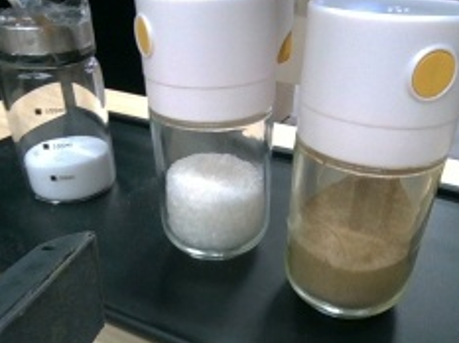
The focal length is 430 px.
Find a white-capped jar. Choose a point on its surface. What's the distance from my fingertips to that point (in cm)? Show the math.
Where the fingertips would meet: pixel (275, 247), depth ~ 11.2 cm
White-capped jar: pixel (391, 42), depth ~ 12.8 cm
Ahead = object depth - fingertip depth = 12.8 - 11.2 = 1.6 cm
Right of the fingertips ~ 3.6 cm
Down from the fingertips ~ -6.1 cm
Straight-line distance = sqrt(ahead**2 + right**2 + down**2) = sqrt(1.6**2 + 3.6**2 + (-6.1)**2) = 7.3 cm
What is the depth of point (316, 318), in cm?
20.1
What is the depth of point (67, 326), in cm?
7.0
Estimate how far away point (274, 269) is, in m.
0.23
